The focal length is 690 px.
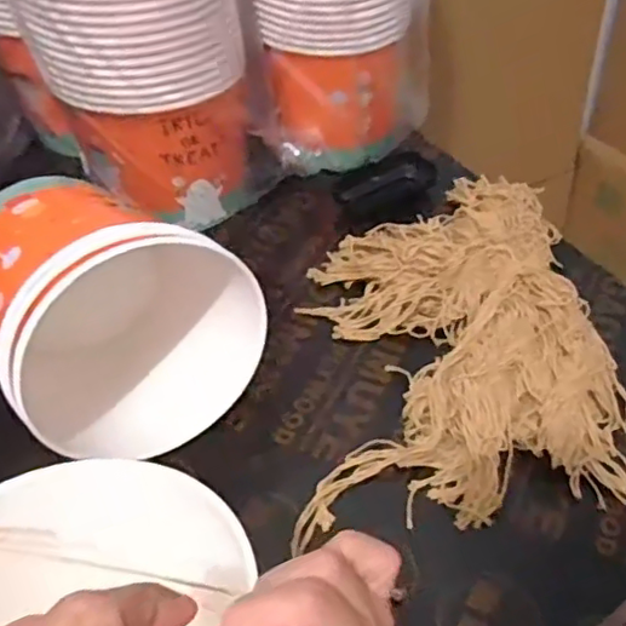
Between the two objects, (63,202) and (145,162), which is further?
(145,162)

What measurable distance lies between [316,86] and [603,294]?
1.106 ft

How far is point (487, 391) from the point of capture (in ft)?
1.582

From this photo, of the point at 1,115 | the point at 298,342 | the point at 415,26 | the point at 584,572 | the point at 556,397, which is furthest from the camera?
the point at 1,115

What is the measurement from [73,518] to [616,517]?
0.341 metres

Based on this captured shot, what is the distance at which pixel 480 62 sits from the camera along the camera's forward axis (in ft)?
5.327

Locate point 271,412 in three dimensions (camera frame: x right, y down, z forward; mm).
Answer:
(-27, 79, 550)

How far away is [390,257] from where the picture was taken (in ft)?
2.025

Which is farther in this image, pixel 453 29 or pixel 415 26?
pixel 453 29

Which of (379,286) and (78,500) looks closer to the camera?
(78,500)

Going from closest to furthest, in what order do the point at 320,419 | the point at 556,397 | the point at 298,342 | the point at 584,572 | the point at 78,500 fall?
the point at 78,500, the point at 584,572, the point at 556,397, the point at 320,419, the point at 298,342

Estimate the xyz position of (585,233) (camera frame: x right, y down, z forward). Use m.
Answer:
(0.672, -0.195, 1.631)

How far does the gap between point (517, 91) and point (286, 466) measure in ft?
4.424

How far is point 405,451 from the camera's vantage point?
1.646 feet

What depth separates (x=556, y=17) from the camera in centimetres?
143.6

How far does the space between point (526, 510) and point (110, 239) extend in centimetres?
32.3

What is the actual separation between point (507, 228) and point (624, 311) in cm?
13.1

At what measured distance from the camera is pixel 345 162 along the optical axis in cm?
78.6

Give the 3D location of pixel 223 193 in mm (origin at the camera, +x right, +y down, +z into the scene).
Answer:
(-77, -111, 710)

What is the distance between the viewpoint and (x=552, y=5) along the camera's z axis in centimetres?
142.6

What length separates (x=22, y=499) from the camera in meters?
0.353

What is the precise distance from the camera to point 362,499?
0.478 m

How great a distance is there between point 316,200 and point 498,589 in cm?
44.2
